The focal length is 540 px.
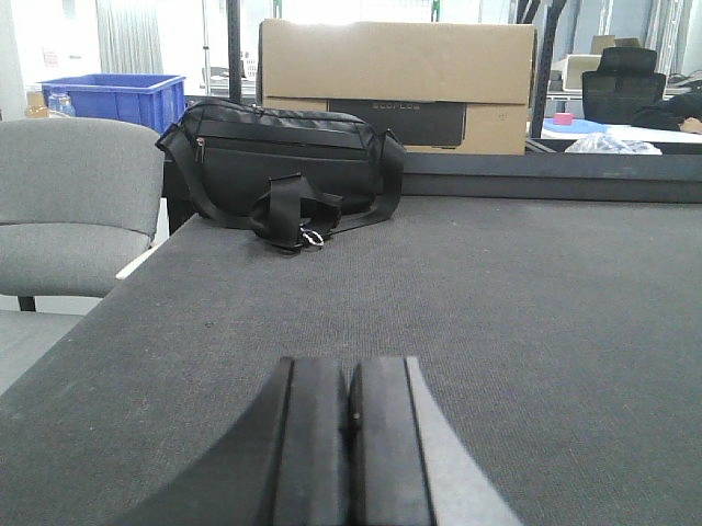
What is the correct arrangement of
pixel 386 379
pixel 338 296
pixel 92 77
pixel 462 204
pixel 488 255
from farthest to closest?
1. pixel 92 77
2. pixel 462 204
3. pixel 488 255
4. pixel 338 296
5. pixel 386 379

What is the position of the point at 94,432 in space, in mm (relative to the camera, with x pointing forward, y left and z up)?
(342, 151, -121)

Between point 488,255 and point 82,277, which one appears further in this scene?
point 82,277

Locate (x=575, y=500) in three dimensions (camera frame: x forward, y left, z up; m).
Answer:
(0.287, -0.125, -0.138)

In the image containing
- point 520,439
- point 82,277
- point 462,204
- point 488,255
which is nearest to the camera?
point 520,439

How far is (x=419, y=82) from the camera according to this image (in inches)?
35.75

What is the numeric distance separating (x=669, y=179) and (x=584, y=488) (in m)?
0.791

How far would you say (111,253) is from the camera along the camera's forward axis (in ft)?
3.815

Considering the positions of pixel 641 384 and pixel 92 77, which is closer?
pixel 641 384

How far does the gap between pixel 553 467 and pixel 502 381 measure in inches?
3.47

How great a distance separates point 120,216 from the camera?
3.861ft

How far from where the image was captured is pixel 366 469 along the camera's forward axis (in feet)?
0.250

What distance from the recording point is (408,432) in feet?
0.277

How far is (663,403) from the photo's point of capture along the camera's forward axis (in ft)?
1.220

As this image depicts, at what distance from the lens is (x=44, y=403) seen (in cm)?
37.1

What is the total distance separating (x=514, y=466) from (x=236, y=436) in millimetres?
274

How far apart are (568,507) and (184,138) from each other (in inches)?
26.21

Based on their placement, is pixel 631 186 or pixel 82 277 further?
pixel 82 277

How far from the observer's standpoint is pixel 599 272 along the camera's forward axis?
612 millimetres

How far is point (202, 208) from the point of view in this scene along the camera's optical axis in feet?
2.524

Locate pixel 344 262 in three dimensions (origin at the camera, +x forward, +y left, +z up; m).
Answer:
(0.630, -0.009, -0.028)

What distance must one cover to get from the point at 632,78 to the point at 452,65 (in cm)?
250.6
